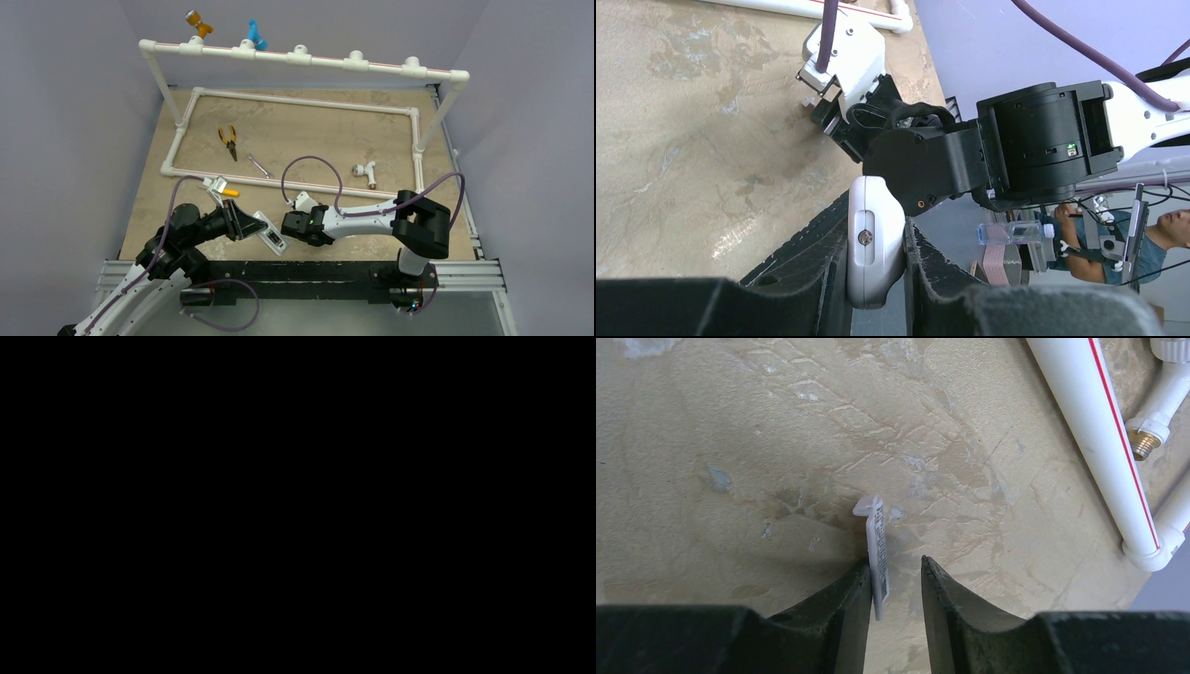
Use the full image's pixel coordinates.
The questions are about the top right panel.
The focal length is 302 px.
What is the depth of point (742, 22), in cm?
30.4
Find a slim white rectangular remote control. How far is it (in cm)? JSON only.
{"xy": [873, 265], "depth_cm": 11.1}
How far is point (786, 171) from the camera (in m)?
0.323
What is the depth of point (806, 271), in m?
0.081
